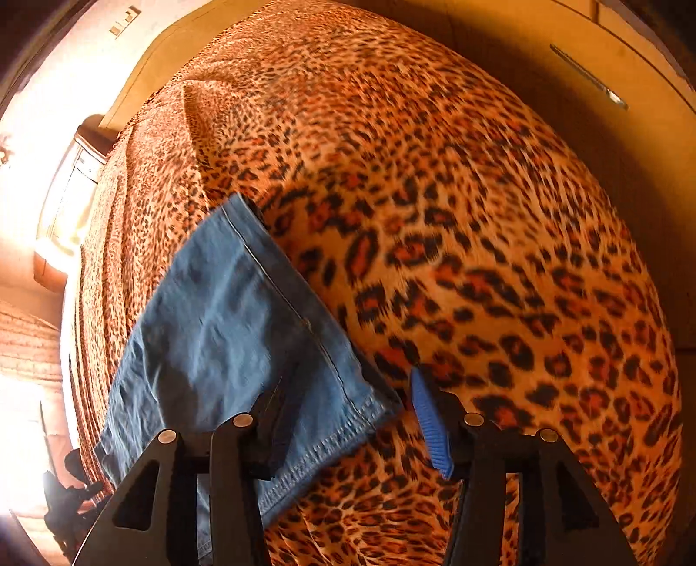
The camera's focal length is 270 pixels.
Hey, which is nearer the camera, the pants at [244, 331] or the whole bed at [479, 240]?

The nearer one is the whole bed.

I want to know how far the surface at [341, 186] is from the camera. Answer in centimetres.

Close to 16.8 cm.

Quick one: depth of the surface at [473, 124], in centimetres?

I'd estimate 14.3 cm.

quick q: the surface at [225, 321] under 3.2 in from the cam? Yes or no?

no

